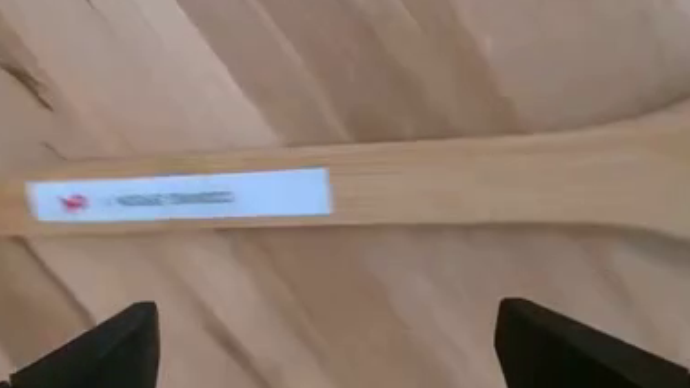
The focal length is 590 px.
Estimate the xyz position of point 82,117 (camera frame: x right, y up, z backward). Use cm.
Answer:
(-7.4, 2.2, -16.0)

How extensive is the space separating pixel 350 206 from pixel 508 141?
41mm

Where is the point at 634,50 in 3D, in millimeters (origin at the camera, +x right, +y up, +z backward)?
(60, 30, -132)

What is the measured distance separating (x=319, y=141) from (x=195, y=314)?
2.58 inches

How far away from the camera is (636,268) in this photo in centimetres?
14.4

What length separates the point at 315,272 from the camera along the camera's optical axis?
16.0 cm

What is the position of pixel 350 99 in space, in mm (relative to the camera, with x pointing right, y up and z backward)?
(1, 23, -145)

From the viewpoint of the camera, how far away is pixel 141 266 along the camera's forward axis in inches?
6.69

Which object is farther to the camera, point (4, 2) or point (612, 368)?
point (4, 2)

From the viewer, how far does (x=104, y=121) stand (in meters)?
0.159

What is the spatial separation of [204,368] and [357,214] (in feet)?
0.233

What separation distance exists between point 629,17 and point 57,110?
144 mm

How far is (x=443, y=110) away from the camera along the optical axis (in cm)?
14.2

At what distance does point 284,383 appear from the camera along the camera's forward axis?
6.73 inches

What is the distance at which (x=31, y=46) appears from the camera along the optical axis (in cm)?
15.7

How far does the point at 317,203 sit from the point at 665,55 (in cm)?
8.3

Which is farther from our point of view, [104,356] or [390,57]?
[390,57]

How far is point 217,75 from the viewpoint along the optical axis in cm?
15.0

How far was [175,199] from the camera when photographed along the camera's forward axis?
0.161 meters

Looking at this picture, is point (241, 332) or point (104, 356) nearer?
point (104, 356)
